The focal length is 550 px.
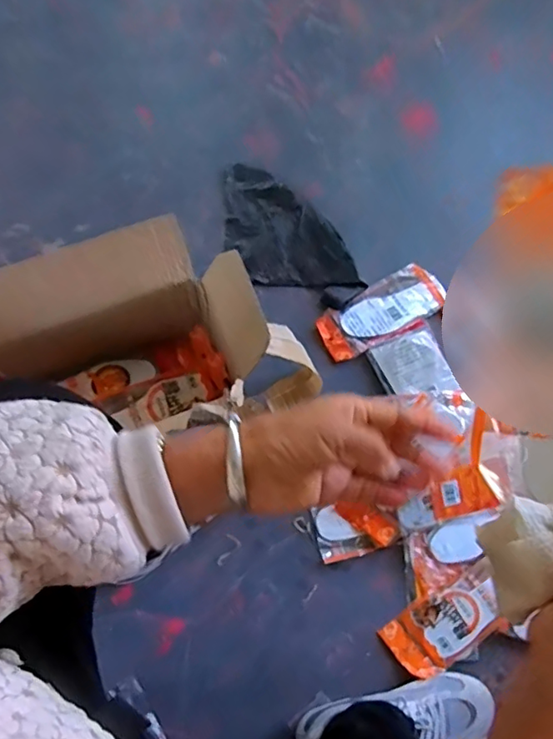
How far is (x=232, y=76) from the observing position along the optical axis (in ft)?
3.71

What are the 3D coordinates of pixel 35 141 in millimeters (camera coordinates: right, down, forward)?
(-421, -392, 1037)

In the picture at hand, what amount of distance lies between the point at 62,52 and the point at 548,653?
1.30 metres

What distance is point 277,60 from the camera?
44.70 inches

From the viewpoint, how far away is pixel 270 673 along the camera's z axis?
0.69 meters

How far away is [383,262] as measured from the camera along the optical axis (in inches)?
38.18

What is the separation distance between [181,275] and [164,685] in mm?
525

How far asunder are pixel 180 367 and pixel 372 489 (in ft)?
1.47

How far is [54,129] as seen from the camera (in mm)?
1049

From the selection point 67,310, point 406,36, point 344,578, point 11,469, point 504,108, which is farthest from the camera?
point 406,36

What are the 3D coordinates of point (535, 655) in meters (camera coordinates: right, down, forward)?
(0.132, 0.145, 0.258)

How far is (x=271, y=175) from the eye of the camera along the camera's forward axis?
997mm

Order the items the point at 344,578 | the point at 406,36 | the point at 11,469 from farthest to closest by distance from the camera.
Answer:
the point at 406,36 > the point at 344,578 > the point at 11,469

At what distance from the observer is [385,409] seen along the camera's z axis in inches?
13.73

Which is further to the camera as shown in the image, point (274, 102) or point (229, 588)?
point (274, 102)

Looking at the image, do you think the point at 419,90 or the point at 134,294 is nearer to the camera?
the point at 134,294

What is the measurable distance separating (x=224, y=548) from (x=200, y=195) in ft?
2.00

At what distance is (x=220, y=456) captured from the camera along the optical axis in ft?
1.01

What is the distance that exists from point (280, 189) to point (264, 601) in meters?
0.67

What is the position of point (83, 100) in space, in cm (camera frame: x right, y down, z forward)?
(-35.8, -49.5, 111.3)

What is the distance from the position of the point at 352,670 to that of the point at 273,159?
851 mm

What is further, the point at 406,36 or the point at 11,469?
the point at 406,36

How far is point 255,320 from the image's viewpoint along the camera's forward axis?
2.021 feet
